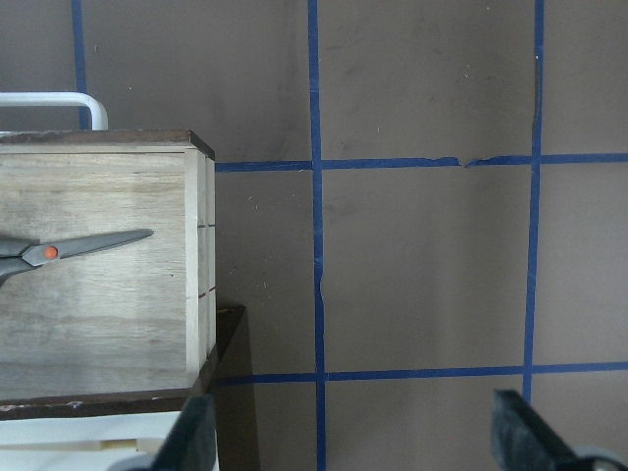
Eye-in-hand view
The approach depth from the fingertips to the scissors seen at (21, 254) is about 8.3 inches.
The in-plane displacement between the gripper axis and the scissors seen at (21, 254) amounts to 10.0 inches left and 0.8 inches up.
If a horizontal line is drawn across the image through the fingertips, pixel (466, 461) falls below it.
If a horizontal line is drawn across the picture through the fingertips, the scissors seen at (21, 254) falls above it.
